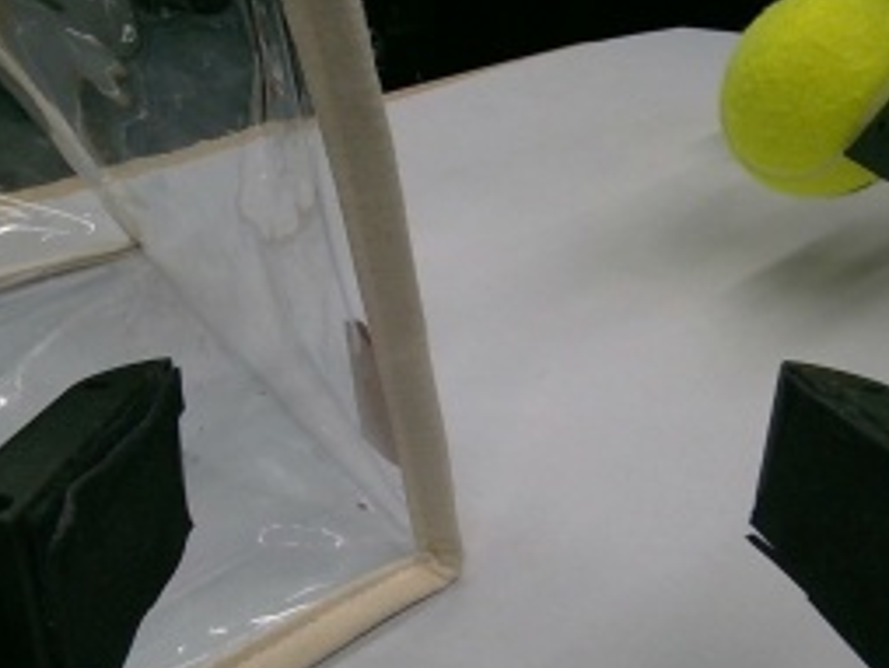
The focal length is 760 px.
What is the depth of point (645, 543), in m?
0.183
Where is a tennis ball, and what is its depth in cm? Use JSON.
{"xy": [834, 43], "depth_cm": 22.6}
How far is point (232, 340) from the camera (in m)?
0.274
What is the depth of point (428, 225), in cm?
34.3
